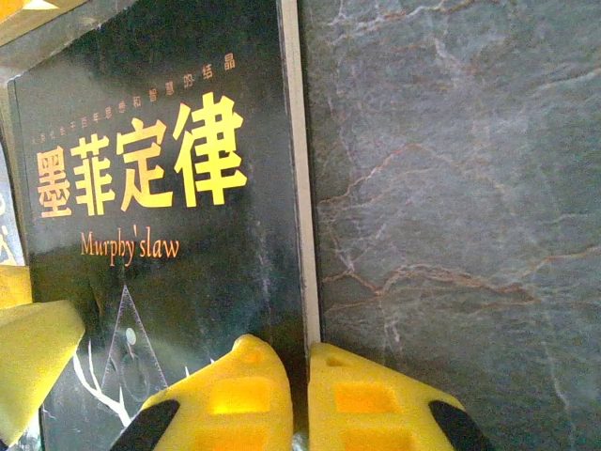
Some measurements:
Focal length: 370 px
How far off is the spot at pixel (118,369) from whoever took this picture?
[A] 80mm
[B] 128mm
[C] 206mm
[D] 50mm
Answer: B
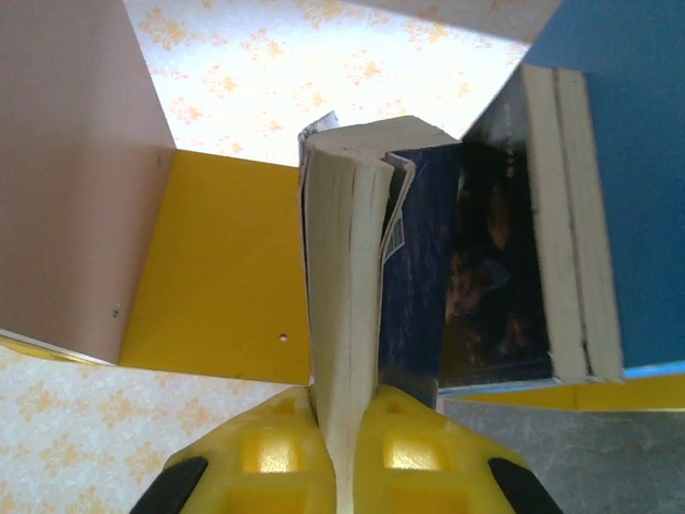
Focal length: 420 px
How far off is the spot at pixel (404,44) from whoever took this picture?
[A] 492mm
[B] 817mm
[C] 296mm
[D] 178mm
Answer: A
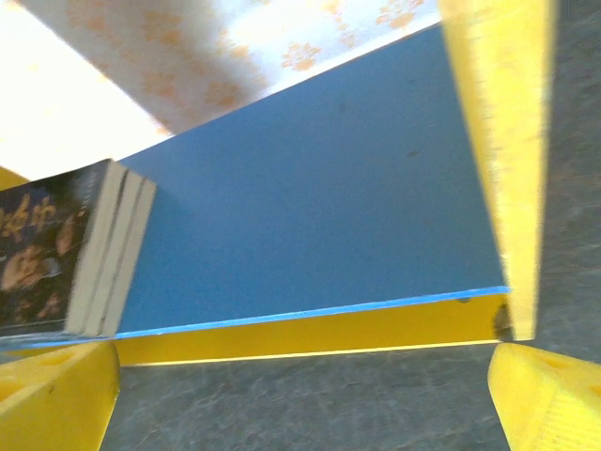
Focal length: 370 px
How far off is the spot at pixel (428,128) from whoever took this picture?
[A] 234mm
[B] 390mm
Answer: A
